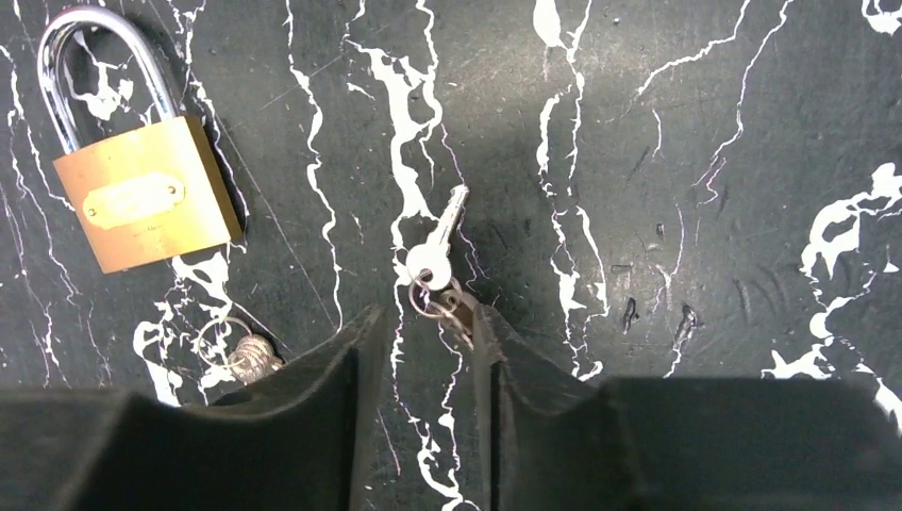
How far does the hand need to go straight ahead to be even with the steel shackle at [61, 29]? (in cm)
~10.3 centimetres
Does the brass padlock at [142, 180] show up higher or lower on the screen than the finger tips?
Higher
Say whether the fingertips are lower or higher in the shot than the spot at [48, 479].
Higher
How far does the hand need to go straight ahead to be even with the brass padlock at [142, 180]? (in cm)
~5.8 centimetres
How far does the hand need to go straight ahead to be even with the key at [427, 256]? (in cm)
~3.5 centimetres
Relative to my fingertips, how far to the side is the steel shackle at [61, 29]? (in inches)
5.6 inches left
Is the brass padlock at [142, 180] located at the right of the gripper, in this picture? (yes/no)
No
